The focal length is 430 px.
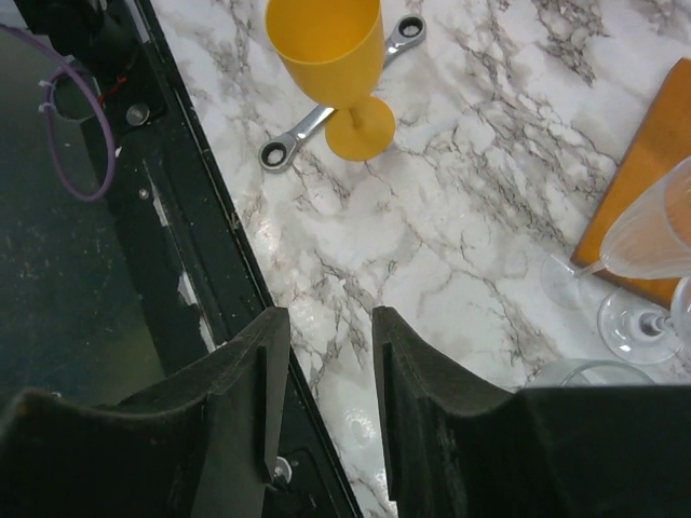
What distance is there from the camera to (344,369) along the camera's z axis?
40.4 cm

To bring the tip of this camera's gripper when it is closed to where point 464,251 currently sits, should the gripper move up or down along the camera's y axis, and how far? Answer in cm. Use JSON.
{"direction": "up", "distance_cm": 2.9}

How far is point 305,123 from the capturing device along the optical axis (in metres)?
0.454

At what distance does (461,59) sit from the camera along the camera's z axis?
1.450ft

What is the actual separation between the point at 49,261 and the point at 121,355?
0.503ft

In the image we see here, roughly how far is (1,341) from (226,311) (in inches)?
11.00

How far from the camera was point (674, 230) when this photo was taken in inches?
7.32

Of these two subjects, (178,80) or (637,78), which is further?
(178,80)

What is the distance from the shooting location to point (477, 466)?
45 mm

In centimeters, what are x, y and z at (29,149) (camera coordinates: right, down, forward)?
(-40.4, -14.2, 53.1)

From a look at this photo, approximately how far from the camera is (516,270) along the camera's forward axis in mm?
391

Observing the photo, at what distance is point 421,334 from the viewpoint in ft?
1.302

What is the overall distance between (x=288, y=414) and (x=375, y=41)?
0.329m

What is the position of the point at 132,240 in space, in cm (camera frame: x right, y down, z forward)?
(-24.4, -2.4, 47.5)

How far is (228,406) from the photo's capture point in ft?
0.242

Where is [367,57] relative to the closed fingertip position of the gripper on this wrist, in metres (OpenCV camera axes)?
(0.020, -0.163, 0.147)

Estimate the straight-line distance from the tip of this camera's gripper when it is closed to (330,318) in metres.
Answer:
0.270

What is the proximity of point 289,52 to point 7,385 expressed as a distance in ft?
1.559

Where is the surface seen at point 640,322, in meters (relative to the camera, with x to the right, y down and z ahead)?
(0.253, 0.053, 0.363)

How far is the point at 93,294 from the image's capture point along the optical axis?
0.472 m

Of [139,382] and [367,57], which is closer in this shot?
[367,57]

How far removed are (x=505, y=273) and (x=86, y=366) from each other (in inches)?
17.60

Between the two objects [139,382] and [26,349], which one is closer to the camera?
[139,382]

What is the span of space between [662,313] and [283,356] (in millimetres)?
371

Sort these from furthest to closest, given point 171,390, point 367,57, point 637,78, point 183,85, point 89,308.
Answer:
point 183,85
point 89,308
point 637,78
point 367,57
point 171,390

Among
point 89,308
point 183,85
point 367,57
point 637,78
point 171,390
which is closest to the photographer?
point 171,390

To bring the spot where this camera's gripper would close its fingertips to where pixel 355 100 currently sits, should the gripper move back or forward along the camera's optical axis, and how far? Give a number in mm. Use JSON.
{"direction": "forward", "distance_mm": 195}
